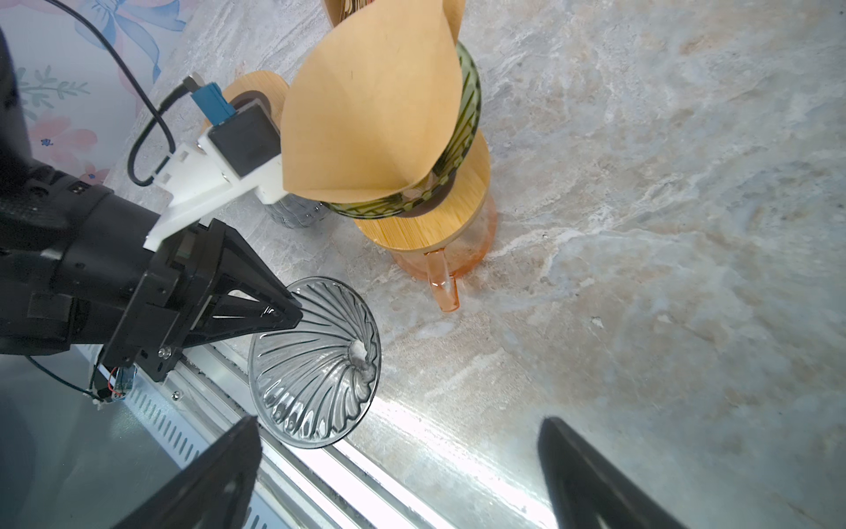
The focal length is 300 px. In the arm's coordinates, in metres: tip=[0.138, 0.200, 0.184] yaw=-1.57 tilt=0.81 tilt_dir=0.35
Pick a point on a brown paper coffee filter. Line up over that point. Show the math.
Brown paper coffee filter: at (370, 105)
Going straight down, the gripper lands at: (465, 383)
Error right in the picture ≈ -0.015 m
Error up in the picture ≈ 0.129 m
Picture right, in the arm's axes = (cos(yaw), sin(yaw)) = (cos(-1.57), sin(-1.57)) = (0.001, -1.000)
Picture up, in the arm's axes = (-sin(yaw), cos(yaw)) = (1.000, 0.001)
Move = error right * picture right + error up * picture up = -0.015 * (0.001, -1.000) + 0.129 * (1.000, 0.001) = (0.129, 0.015) m
Target = tip + move = (0.138, 0.200) + (0.129, 0.015) = (0.267, 0.215) m
Length of the move = sqrt(0.129^2 + 0.015^2) = 0.130 m
Lined up before moving (within 0.02 m)? 0.130 >= 0.02, so no
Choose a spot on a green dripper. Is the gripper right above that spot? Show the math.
Green dripper: at (467, 119)
Going straight down, the gripper lands at: (465, 383)
Error right in the picture ≈ 0.028 m
Error up in the picture ≈ 0.109 m
Picture right, in the arm's axes = (cos(yaw), sin(yaw)) = (cos(-1.57), sin(-1.57)) = (0.001, -1.000)
Picture up, in the arm's axes = (-sin(yaw), cos(yaw)) = (1.000, 0.001)
Move = error right * picture right + error up * picture up = 0.028 * (0.001, -1.000) + 0.109 * (1.000, 0.001) = (0.109, -0.028) m
Target = tip + move = (0.138, 0.200) + (0.109, -0.028) = (0.247, 0.172) m
Length of the move = sqrt(0.109^2 + (-0.028)^2) = 0.113 m
Lined up (within 0.02 m)? 0.113 >= 0.02, so no
